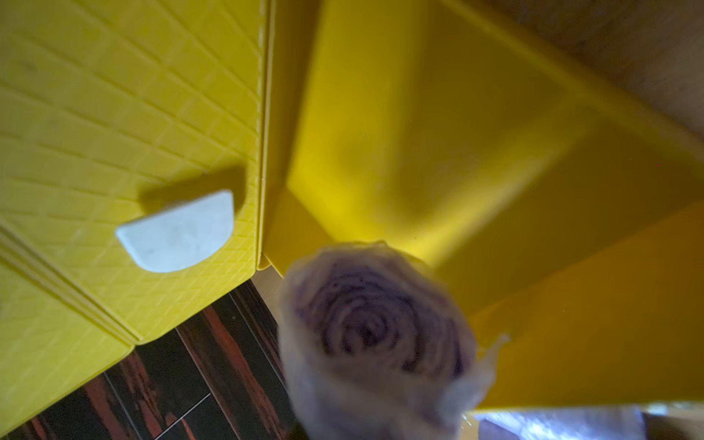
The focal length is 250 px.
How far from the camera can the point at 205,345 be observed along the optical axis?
0.51 m

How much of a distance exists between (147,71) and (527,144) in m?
0.13

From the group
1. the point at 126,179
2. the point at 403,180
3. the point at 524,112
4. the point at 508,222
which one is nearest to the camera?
the point at 126,179

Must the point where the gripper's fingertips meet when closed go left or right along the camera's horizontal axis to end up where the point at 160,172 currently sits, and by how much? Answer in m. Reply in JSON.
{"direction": "left", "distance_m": 0.066}

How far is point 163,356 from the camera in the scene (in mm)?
474

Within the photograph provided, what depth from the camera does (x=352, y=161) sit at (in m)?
0.17

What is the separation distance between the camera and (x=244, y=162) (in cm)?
10.3

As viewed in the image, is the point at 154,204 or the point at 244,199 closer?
the point at 154,204

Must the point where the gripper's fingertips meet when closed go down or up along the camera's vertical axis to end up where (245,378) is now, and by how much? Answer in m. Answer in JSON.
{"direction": "down", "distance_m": 0.272}

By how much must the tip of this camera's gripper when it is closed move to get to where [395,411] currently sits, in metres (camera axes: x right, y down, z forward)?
(0.010, -0.002, -0.029)

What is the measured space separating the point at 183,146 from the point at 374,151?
104 millimetres

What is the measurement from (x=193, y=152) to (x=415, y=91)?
0.10 meters

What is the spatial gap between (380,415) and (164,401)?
59.9 cm

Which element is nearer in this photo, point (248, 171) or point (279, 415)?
point (248, 171)

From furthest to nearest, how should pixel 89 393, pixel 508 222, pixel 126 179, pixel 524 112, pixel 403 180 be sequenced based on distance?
pixel 89 393 > pixel 403 180 > pixel 508 222 > pixel 524 112 > pixel 126 179

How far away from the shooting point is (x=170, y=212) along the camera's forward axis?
0.08 meters

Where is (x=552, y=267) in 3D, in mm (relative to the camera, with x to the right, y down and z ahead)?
(92, 22, 116)

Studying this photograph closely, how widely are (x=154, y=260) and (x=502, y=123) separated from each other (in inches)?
5.81

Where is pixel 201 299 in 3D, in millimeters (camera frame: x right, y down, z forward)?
(-97, 48, 154)

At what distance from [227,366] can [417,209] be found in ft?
1.85

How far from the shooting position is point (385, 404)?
0.219 feet

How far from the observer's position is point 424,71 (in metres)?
0.12

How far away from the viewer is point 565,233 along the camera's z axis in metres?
0.11

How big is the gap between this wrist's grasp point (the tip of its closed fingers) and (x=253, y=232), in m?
0.09

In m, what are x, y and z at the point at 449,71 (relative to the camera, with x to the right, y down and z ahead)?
(0.042, -0.062, 0.112)

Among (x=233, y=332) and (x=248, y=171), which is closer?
(x=248, y=171)

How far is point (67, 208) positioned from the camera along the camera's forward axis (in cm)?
7.0
